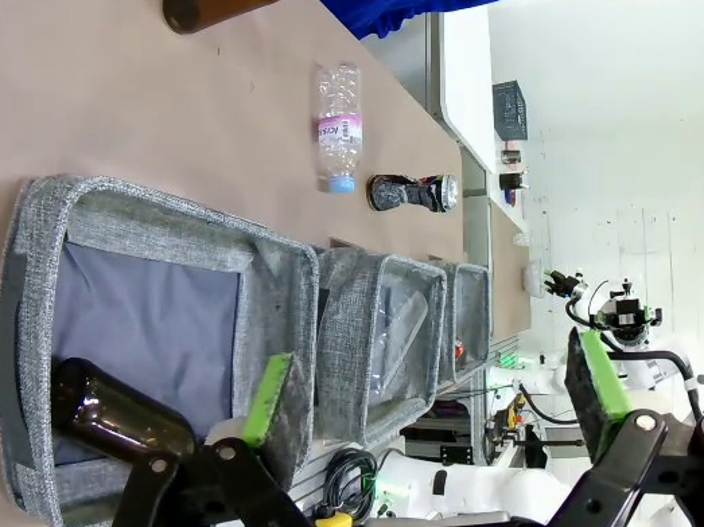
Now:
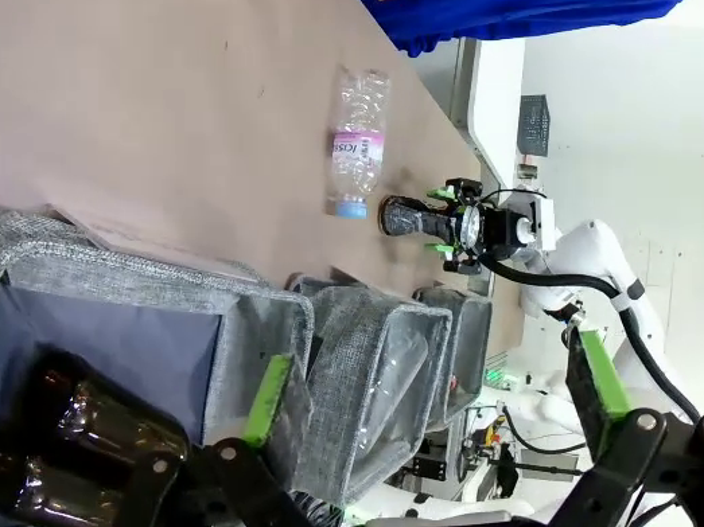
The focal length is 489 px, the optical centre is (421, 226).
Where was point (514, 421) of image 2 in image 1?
[534, 400]
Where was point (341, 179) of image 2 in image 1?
[328, 159]
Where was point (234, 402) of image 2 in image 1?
[258, 351]
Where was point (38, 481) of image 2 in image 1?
[95, 399]
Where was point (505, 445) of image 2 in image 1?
[529, 427]
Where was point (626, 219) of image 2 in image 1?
[616, 192]
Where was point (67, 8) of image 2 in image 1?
[93, 27]
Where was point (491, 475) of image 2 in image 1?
[520, 456]
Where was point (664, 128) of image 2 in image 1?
[639, 98]
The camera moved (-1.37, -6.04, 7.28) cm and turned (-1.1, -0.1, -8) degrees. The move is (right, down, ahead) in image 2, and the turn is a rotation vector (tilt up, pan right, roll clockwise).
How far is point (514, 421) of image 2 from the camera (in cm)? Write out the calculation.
Match in image 1: (534, 400)
Lens distortion: too large to triangulate
Depth by eye: about 200.6 cm
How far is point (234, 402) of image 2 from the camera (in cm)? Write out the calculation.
Match in image 1: (258, 351)
Lens distortion: too large to triangulate
Depth by eye: about 38.6 cm
